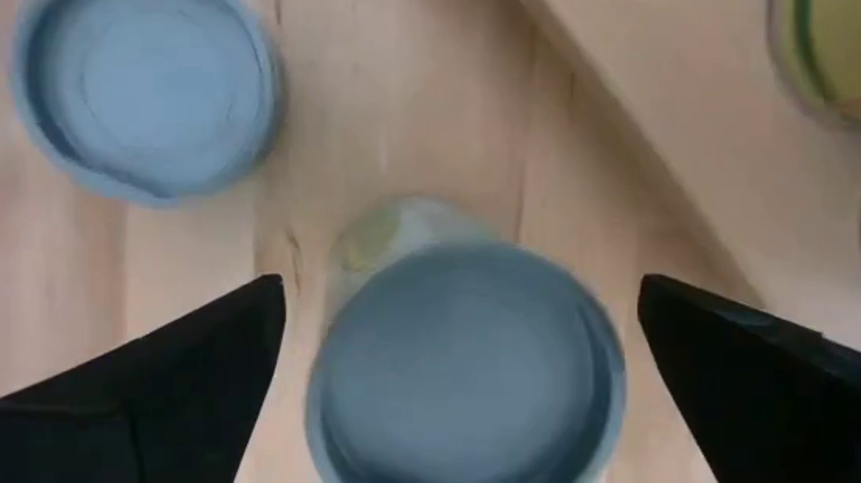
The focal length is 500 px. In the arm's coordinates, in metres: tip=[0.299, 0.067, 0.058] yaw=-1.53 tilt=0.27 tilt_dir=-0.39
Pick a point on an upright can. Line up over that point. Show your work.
Upright can: at (462, 364)
Spot straight below the gripper: (471, 291)
Error right in the picture ~ -0.003 m
Error up in the picture ~ -0.012 m
Picture right, in the arm's axes = (cos(yaw), sin(yaw)) = (cos(-1.53), sin(-1.53)) = (0.041, -0.999)
Picture up, in the arm's axes = (-sin(yaw), cos(yaw)) = (0.999, 0.041)
Move = error right * picture right + error up * picture up = -0.003 * (0.041, -0.999) + (-0.012) * (0.999, 0.041) = (-0.012, 0.003) m
New position = tip + move = (0.299, 0.067) + (-0.012, 0.003) = (0.287, 0.070) m
Distance to move = sqrt((-0.012)**2 + 0.003**2) = 0.012 m
Lined up before the move (within 0.02 m)? 0.012 < 0.02, so yes
